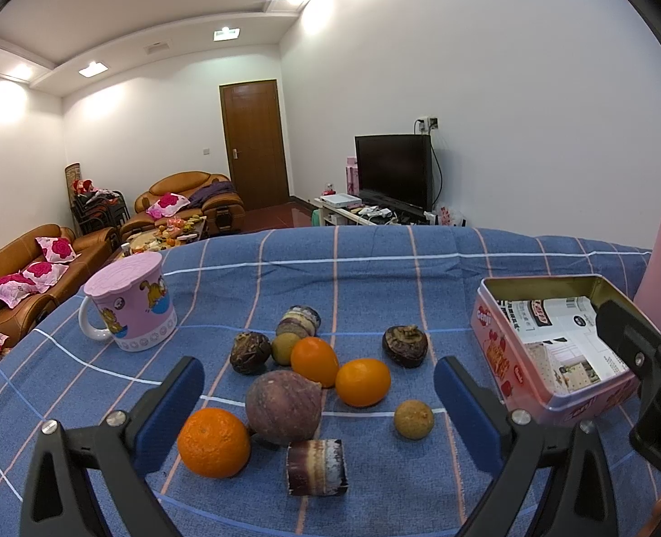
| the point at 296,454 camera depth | 4.7in |
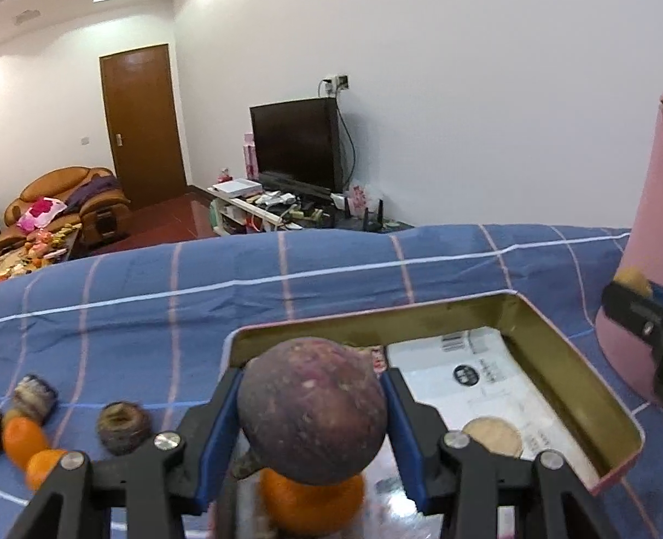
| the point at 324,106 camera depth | 53.7in |
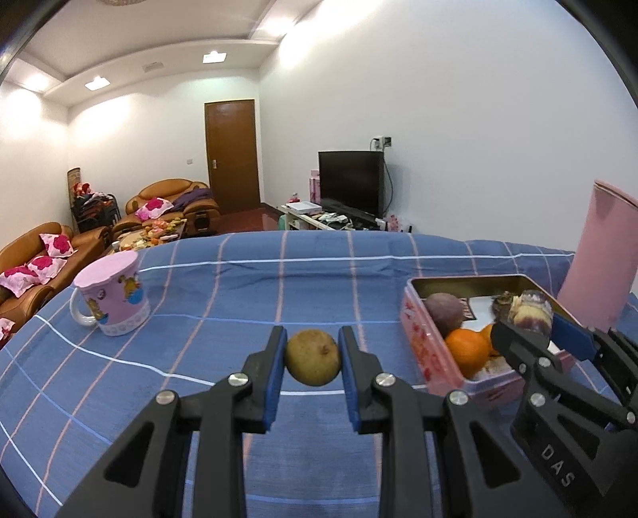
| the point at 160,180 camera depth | 128.7in |
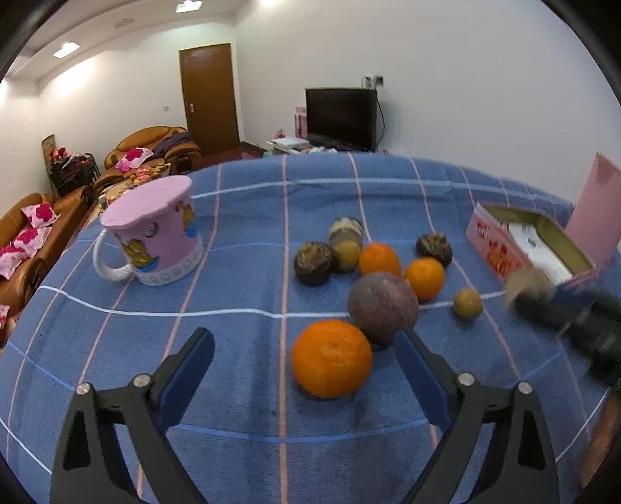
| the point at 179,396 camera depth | 2.7in |
